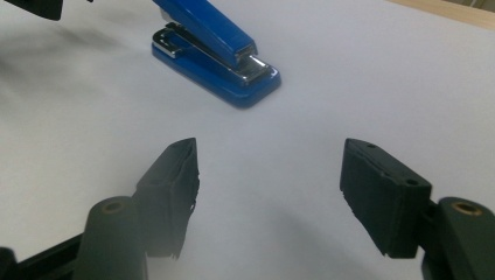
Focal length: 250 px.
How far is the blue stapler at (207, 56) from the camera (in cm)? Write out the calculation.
Actual span ≈ 5.4 cm
Edge pixels: (193, 78), (230, 22)
Span in pixels = √((230 - 193)² + (78 - 22)²) = 67 px
Depth = focal length · actual span / span in pixels = 250 · 5.4 / 67 = 20.1 cm
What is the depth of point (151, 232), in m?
0.067
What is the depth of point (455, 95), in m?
0.198
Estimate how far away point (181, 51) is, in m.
0.226
